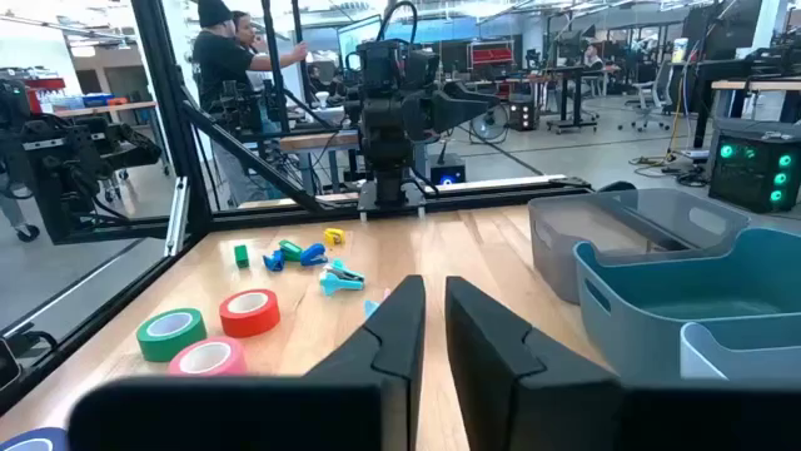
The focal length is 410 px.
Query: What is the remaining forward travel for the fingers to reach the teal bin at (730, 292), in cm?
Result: Roughly 24.3 cm ahead of the tips.
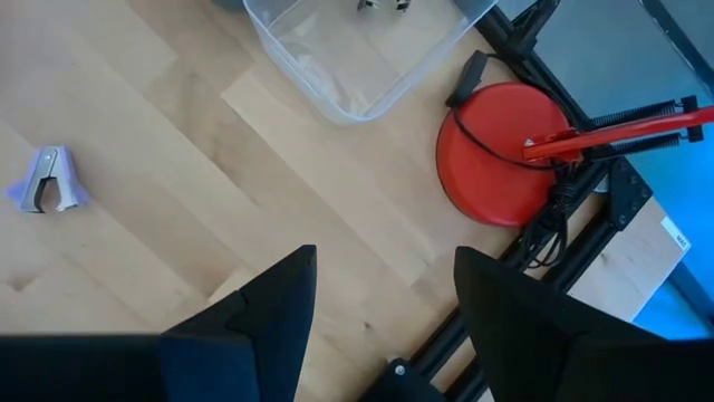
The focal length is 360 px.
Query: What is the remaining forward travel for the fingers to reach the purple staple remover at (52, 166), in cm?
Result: Roughly 18.4 cm ahead of the tips.
